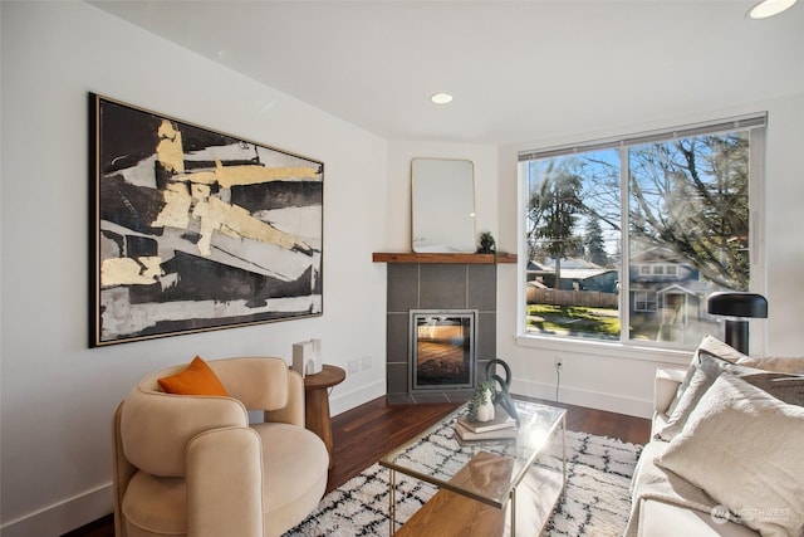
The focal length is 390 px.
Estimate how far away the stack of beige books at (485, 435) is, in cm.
185.8
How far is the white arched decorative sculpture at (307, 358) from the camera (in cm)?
249.9
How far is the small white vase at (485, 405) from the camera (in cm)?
193.5
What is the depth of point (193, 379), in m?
1.660
